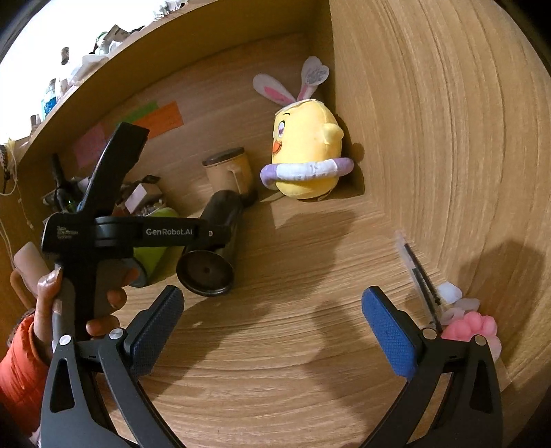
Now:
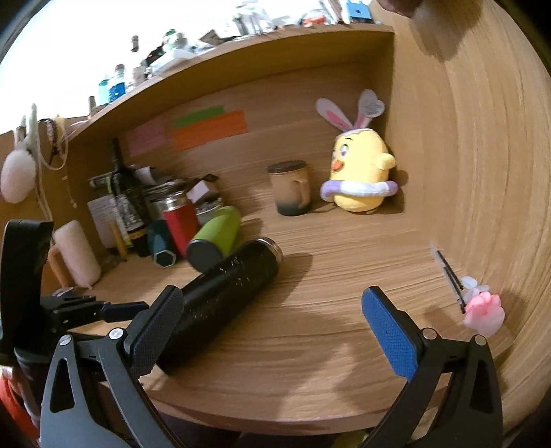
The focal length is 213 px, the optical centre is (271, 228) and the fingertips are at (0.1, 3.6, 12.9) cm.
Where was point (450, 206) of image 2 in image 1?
[418, 182]
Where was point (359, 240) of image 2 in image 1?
[313, 233]
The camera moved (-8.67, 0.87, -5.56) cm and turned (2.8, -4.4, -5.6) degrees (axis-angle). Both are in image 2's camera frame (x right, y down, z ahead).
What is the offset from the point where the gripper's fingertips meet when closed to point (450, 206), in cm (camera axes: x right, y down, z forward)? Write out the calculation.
In image 1: (418, 182)
Lens distortion: too large to triangulate
Depth ≈ 21.5 cm
Right of the camera ≈ 24.7 cm
Down from the camera ≈ -3.1 cm
From the fingertips = (right, down, depth) - fingertips = (24.7, -3.1, 21.5) - (0.1, 3.6, 12.9) = (24.6, -6.7, 8.6) cm
Between the fingers? no
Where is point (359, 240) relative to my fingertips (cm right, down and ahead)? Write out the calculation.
In image 1: (313, 233)
Lens distortion: too large to triangulate
Depth ≈ 33.7 cm
Right of the camera ≈ 14.7 cm
Down from the camera ≈ 1.9 cm
From the fingertips = (right, down, depth) - fingertips = (14.7, 1.9, 33.7) - (0.1, 3.6, 12.9) = (14.6, -1.7, 20.8) cm
Between the fingers? no
